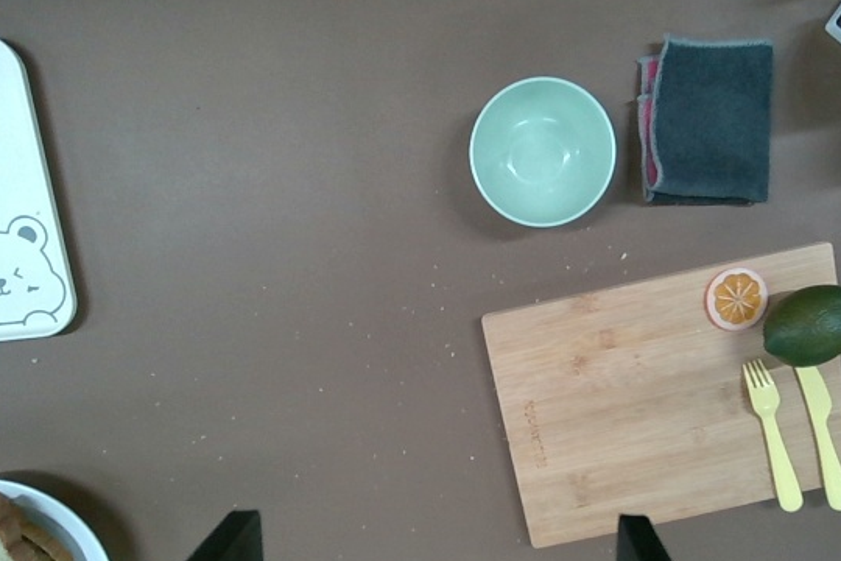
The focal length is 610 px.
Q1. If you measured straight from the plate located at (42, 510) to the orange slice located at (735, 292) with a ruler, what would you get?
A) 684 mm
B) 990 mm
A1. A)

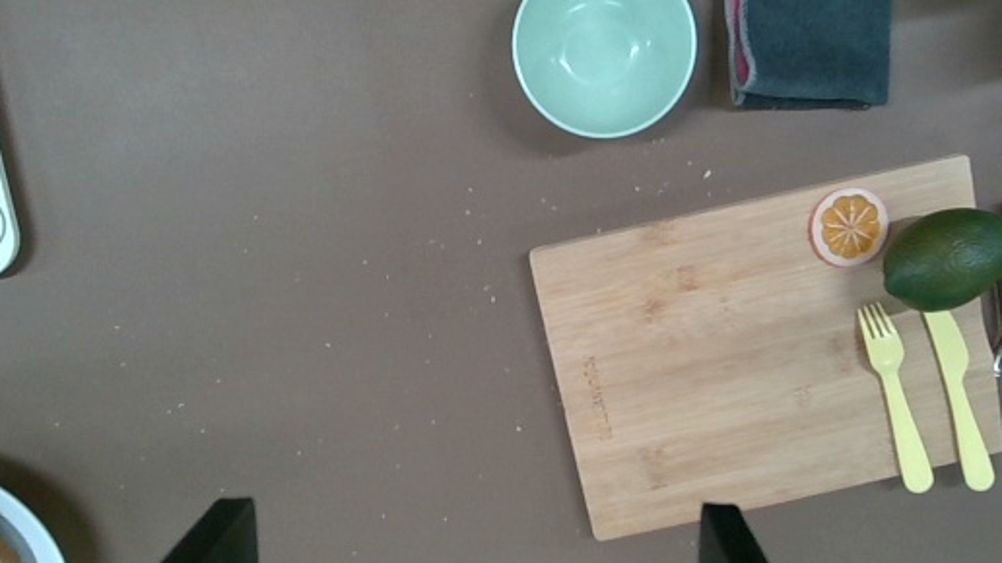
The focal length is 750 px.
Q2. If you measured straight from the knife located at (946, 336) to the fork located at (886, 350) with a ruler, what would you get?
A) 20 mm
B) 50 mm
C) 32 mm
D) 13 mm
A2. B)

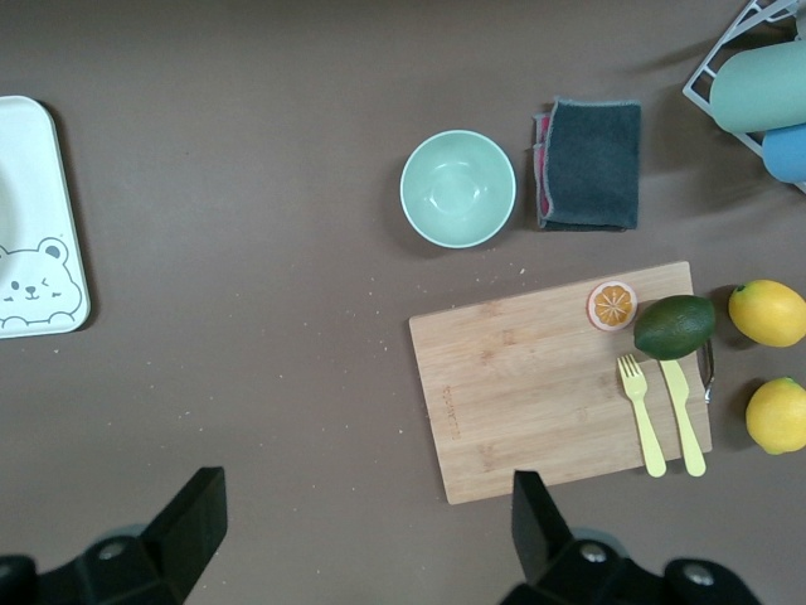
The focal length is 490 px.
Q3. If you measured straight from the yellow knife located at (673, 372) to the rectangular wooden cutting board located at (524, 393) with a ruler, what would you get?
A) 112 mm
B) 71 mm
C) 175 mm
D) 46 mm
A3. C)

